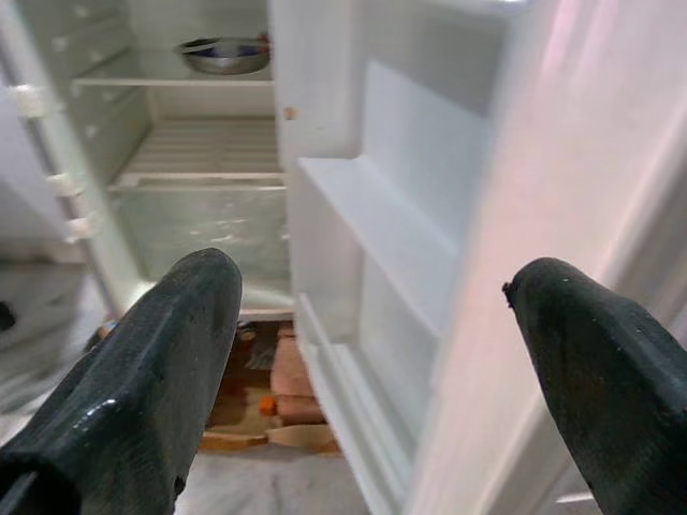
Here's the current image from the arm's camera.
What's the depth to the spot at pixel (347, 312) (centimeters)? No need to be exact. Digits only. 64
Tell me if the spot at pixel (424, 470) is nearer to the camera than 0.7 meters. Yep
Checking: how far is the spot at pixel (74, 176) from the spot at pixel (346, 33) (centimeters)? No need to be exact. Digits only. 47
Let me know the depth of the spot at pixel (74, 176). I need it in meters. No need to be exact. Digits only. 0.64
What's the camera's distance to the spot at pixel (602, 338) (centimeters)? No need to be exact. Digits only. 7
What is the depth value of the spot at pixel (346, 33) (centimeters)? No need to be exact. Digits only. 42
